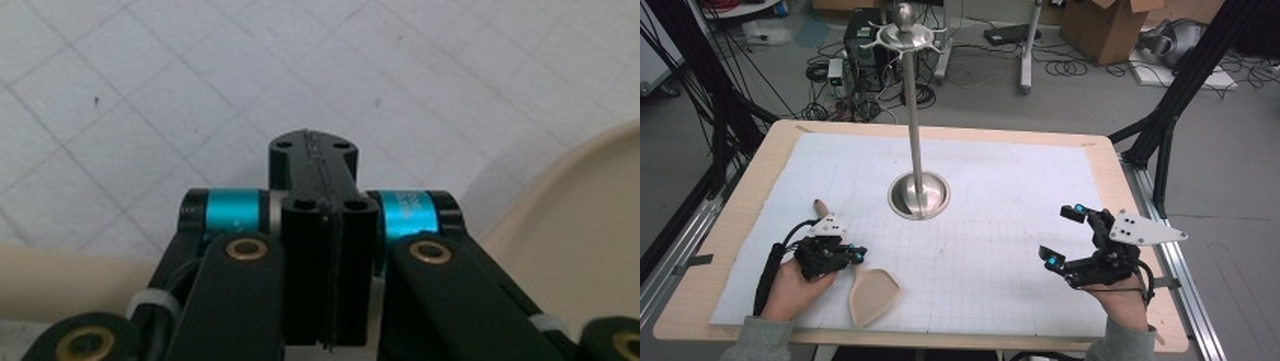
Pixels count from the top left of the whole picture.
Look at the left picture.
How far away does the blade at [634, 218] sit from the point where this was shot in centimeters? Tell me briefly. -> 11.6 cm from the camera.
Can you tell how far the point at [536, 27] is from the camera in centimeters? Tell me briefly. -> About 15.8 cm from the camera.
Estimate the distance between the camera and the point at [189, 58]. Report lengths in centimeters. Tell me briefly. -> Looks like 12.9 cm.
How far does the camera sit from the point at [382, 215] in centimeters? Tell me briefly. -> Looks like 8.2 cm.
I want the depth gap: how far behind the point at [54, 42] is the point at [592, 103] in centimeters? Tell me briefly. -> Roughly 2.8 cm.
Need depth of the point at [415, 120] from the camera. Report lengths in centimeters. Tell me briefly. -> Maybe 13.6 cm.
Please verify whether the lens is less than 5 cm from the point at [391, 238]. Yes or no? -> no
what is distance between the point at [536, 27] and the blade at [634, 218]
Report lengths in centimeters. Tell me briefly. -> About 7.0 cm, straight-line.
